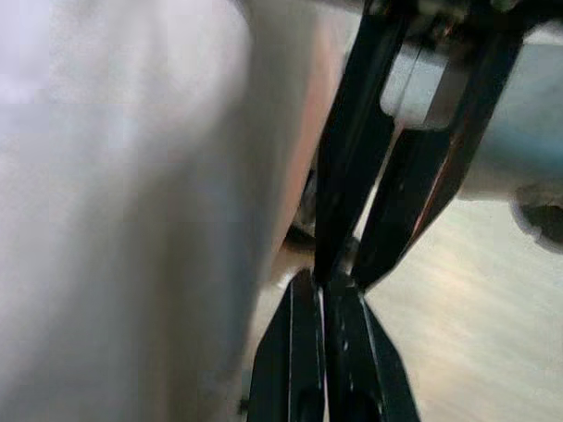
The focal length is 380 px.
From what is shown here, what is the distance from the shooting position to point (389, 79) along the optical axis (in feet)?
0.283

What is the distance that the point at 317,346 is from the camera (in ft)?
0.239

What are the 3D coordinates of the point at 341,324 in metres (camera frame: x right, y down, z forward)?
(0.013, 0.024, 0.080)

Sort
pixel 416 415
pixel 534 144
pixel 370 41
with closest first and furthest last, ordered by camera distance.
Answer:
1. pixel 416 415
2. pixel 370 41
3. pixel 534 144

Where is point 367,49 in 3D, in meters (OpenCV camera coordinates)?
(0.020, -0.038, 0.088)

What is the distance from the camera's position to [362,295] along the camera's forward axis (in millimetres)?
89

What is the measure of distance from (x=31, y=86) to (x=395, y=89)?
8.4 cm

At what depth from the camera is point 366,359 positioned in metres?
0.073

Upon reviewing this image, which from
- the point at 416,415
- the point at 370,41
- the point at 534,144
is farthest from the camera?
the point at 534,144

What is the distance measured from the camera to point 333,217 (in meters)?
0.098

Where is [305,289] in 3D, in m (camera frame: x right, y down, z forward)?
(0.005, 0.018, 0.087)

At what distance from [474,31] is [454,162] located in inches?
1.14

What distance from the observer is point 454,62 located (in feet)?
0.278

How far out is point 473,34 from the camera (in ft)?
0.271

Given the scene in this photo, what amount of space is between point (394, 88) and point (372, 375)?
0.062 metres

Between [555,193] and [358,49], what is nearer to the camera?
[358,49]

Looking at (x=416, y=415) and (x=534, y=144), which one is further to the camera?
(x=534, y=144)

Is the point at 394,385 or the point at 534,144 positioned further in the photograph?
the point at 534,144

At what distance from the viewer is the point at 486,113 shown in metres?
0.085

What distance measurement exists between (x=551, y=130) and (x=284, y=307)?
15.2cm

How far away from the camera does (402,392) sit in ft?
0.222
